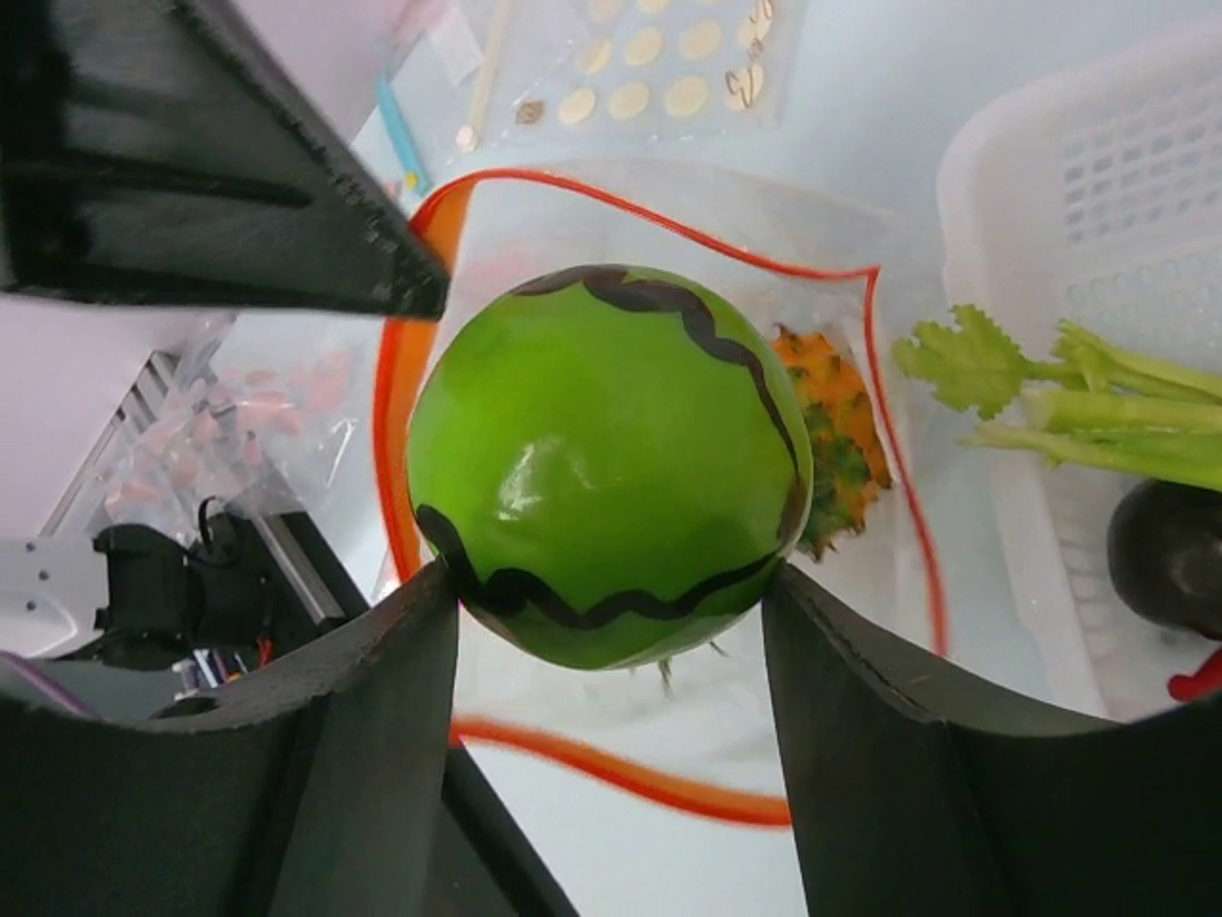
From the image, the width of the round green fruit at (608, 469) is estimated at 0.074 m.
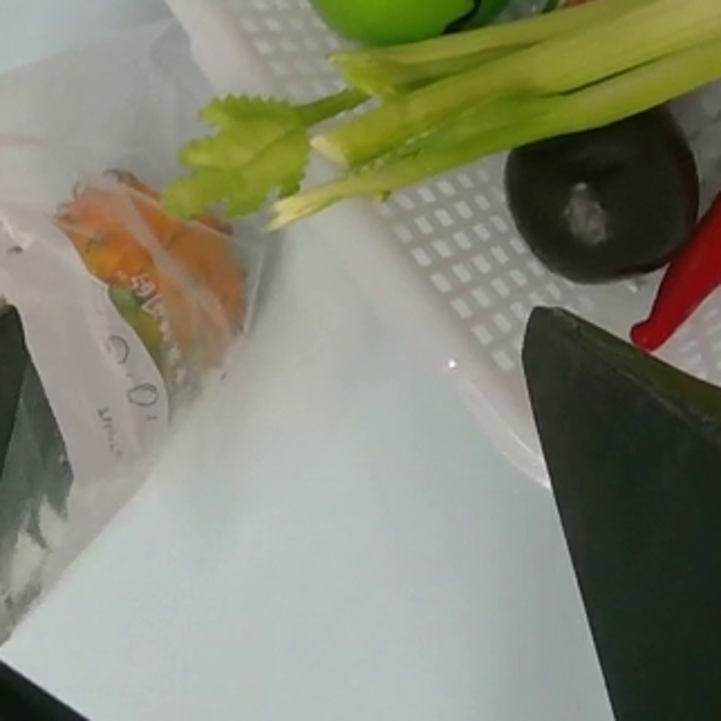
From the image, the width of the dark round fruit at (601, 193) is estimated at 0.060 m.
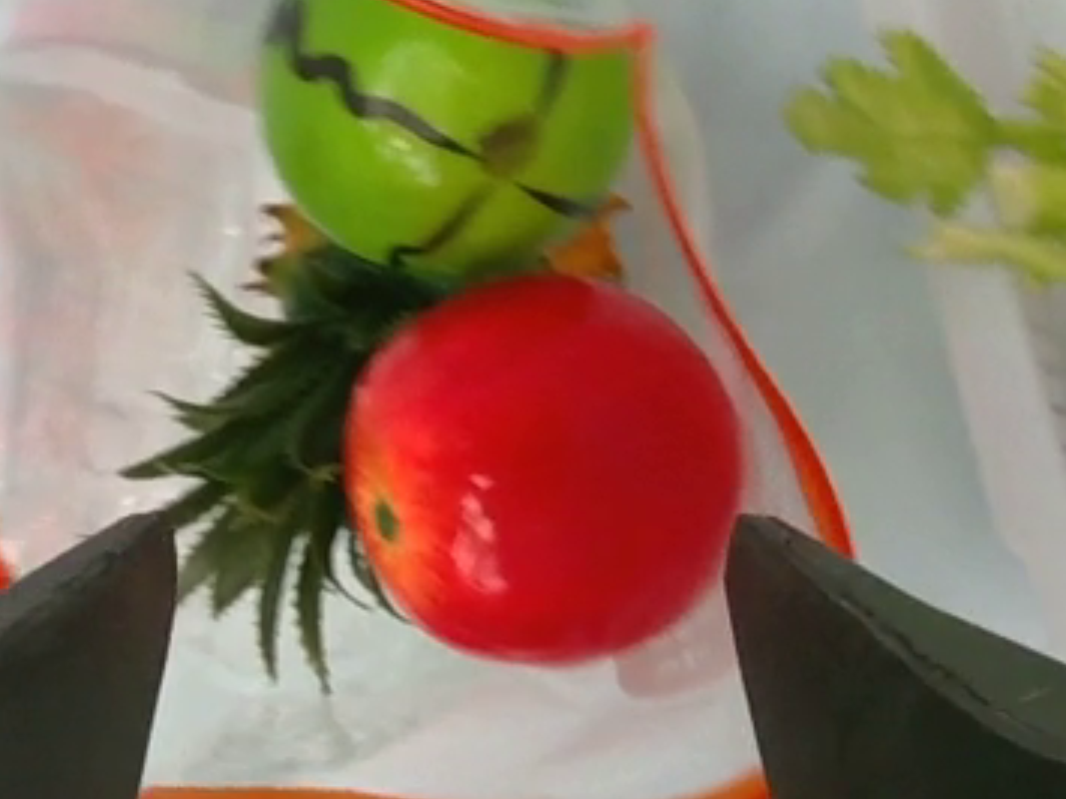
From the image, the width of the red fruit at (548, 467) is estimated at 0.080 m.
